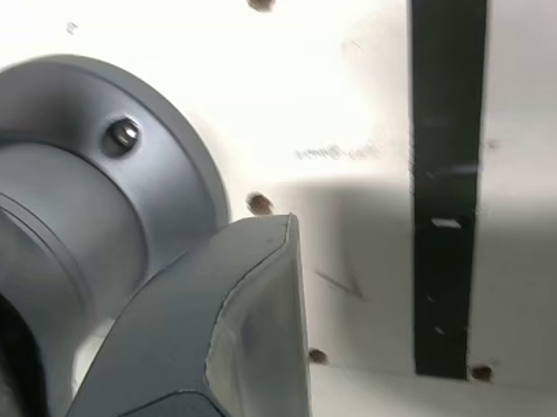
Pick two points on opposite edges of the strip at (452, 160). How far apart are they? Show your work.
Actual span ≈ 1.9 cm
Edges: (412, 160), (479, 160)
Apparent span = 479 - 412 = 67 px
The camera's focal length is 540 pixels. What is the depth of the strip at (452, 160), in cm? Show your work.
Depth = focal length × actual span / apparent span = 540 × 1.9 / 67 = 15.3 cm
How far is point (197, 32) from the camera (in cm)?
15.8
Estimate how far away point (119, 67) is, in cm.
17.0
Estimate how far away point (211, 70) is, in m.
0.163
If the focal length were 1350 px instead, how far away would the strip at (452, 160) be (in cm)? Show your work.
Depth = focal length × actual span / apparent span = 1350 × 1.9 / 67 = 38.3 cm
